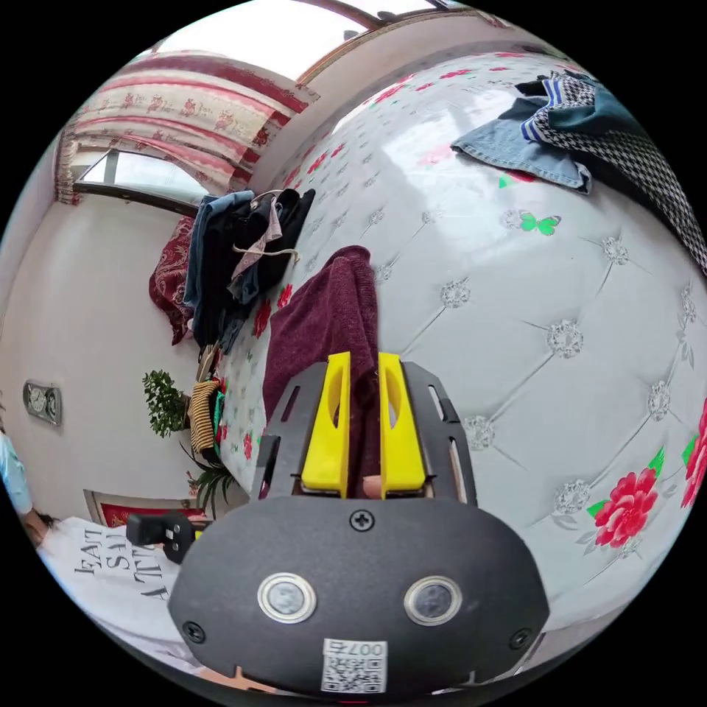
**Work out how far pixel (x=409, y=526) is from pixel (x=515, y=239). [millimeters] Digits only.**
268

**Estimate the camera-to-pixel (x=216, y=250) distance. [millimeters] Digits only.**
470

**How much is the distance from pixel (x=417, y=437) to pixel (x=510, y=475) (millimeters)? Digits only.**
156

